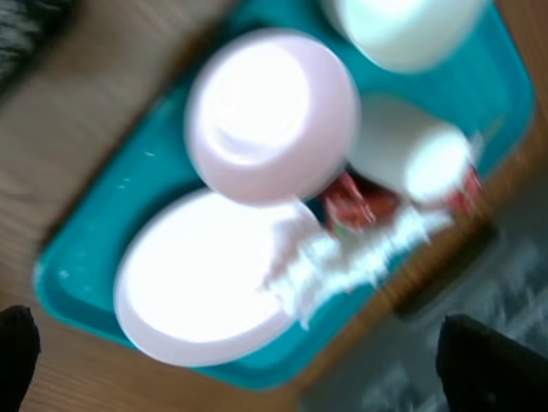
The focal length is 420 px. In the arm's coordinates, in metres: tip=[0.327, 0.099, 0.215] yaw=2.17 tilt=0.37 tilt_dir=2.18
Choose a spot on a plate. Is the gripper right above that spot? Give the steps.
Plate: pixel (199, 285)
Going straight down, the gripper lands at: (118, 92)
Gap right in the image ≈ 0.050 m
Gap up in the image ≈ -0.177 m
Image right, in the arm's axes = (cos(yaw), sin(yaw)) = (cos(2.17), sin(2.17)) = (-0.564, 0.826)
Image up, in the arm's axes = (-sin(yaw), cos(yaw)) = (-0.826, -0.564)
Move = gap right × image right + gap up × image up = 0.050 × (-0.564, 0.826) + (-0.177) × (-0.826, -0.564) = (0.118, 0.141) m
Target = tip + move = (0.327, 0.099) + (0.118, 0.141) = (0.445, 0.240) m
Distance to move = √(0.118² + 0.141²) = 0.184 m
Lined up (within 0.02 m)? 0.184 ≥ 0.02, so no
